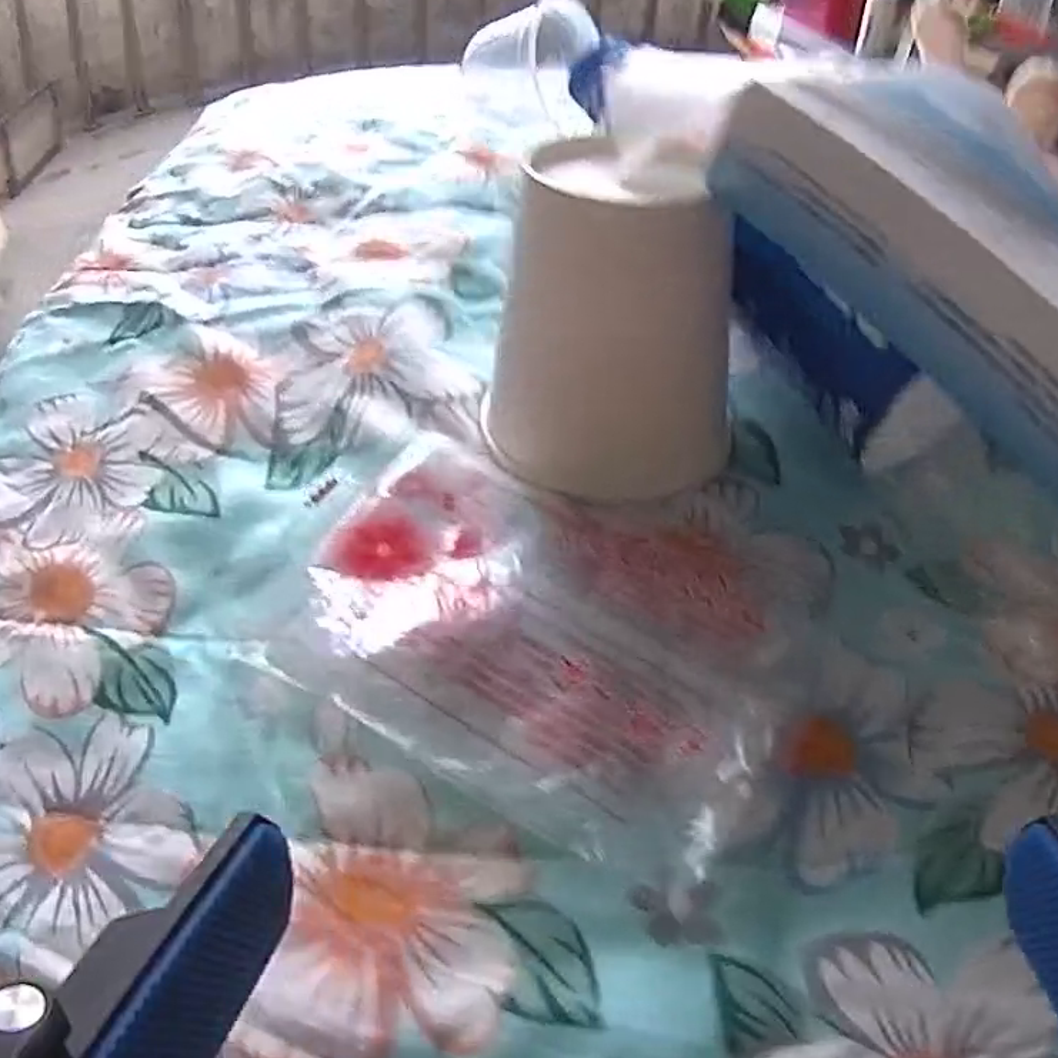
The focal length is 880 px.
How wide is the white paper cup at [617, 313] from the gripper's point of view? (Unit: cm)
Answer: Measured across, the white paper cup at [617, 313] comes to 5.7 cm.
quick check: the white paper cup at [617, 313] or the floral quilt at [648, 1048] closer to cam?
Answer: From the camera's viewpoint, the closer of the white paper cup at [617, 313] and the floral quilt at [648, 1048] is the floral quilt.
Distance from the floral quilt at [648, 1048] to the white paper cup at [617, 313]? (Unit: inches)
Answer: A straight line from the white paper cup at [617, 313] to the floral quilt at [648, 1048] would be 6.2 in long.
